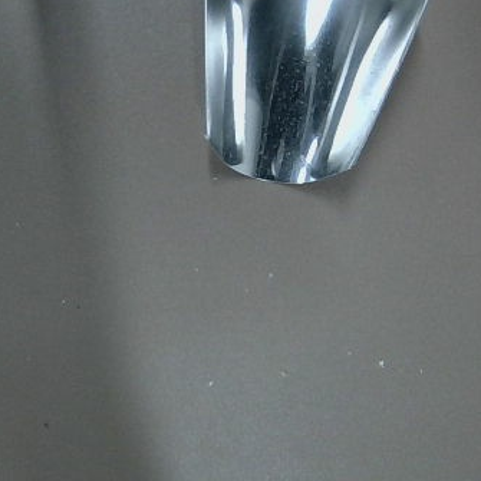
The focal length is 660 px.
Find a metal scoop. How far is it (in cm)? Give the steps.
Position in the image: (319, 26)
Opposite edges: (204, 34), (414, 34)
Span in pixels = 414 - 204 = 210 px
True span: about 9.2 cm
Depth = focal length * true span / span in pixels = 660 * 9.2 / 210 = 28.9 cm
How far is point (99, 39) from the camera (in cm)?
31.8
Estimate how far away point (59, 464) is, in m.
0.329
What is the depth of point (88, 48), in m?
0.319
